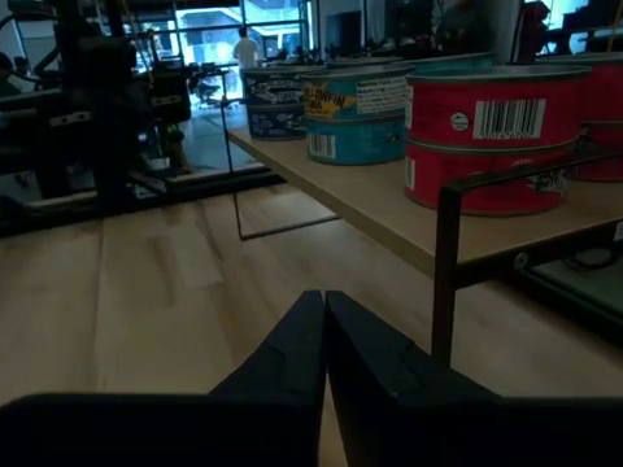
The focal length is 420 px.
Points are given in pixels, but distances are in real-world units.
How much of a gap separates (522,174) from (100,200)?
660mm

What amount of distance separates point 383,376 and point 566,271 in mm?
431

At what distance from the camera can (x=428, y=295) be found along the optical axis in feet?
1.375

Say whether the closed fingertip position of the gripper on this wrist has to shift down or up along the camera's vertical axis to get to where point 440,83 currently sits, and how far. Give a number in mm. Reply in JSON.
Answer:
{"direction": "up", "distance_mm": 88}

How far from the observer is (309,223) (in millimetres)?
601

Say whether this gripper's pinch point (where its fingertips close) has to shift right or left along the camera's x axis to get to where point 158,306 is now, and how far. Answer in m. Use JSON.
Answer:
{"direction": "left", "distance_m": 0.160}

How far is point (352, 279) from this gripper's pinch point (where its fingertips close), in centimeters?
34.7

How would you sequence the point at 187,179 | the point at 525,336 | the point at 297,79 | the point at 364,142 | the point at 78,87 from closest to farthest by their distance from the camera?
1. the point at 364,142
2. the point at 525,336
3. the point at 297,79
4. the point at 78,87
5. the point at 187,179

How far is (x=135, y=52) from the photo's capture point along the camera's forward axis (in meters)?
0.534

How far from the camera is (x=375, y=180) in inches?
11.05

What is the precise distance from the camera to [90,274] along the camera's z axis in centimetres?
49.9

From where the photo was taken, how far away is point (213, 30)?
3.294m

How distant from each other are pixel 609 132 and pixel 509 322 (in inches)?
7.29

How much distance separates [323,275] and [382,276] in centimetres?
6.2

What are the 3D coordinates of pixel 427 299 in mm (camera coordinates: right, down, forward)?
(110, 63, 412)

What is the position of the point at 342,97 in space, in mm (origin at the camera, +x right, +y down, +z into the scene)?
(21, -96, 301)

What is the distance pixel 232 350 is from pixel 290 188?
0.452 m

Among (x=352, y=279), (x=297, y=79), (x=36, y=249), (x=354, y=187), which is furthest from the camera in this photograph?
(x=36, y=249)

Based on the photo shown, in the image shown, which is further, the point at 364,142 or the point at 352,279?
the point at 352,279

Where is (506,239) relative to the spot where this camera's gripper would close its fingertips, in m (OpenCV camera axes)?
(0.082, -0.016, 0.081)

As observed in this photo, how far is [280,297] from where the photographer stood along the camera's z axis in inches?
16.83

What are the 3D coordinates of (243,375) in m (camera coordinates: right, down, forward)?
(-0.010, 0.021, 0.063)

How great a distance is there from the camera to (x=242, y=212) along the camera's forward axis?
669 mm

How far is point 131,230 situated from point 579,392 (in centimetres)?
57.3

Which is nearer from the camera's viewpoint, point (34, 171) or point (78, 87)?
point (78, 87)

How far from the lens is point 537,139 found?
0.194 meters

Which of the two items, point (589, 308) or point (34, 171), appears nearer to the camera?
point (589, 308)
